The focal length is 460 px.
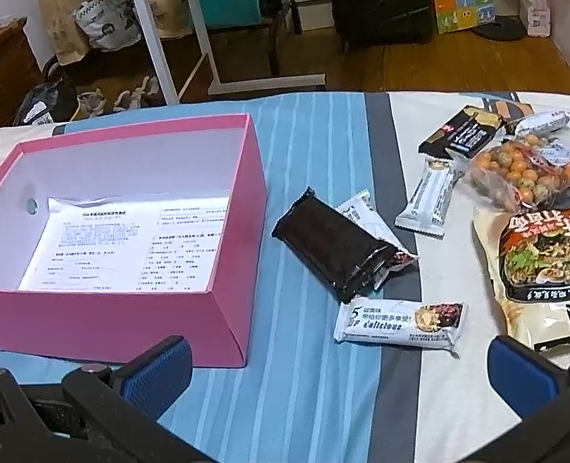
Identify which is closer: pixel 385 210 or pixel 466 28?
pixel 385 210

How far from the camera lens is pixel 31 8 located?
1.506m

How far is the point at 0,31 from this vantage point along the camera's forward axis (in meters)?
1.064

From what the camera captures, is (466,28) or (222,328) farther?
(466,28)

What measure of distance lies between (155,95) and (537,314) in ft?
4.882

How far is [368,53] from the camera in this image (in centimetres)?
155.0

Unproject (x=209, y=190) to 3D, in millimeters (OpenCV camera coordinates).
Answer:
(-81, -44, 491)

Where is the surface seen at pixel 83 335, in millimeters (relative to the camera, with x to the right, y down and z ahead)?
(-168, 85, 351)

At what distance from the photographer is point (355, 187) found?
0.483 metres

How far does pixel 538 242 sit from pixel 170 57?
5.595 feet

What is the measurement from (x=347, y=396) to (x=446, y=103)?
1.334ft

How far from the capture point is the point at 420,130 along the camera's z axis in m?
0.530

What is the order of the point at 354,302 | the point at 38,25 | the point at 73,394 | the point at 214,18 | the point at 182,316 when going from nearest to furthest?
the point at 73,394 < the point at 182,316 < the point at 354,302 < the point at 214,18 < the point at 38,25

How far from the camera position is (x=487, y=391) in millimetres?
304

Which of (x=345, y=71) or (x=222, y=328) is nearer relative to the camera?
(x=222, y=328)

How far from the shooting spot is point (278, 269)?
42.8 centimetres

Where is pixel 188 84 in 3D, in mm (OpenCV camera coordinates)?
(-273, -405, 1225)

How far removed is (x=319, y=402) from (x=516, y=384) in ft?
0.794

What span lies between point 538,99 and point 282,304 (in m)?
0.440

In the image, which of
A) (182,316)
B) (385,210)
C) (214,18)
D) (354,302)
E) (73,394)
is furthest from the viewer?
(214,18)

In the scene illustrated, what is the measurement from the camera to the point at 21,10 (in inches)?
57.75

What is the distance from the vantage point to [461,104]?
1.819 ft

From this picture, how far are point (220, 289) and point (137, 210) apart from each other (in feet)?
0.810
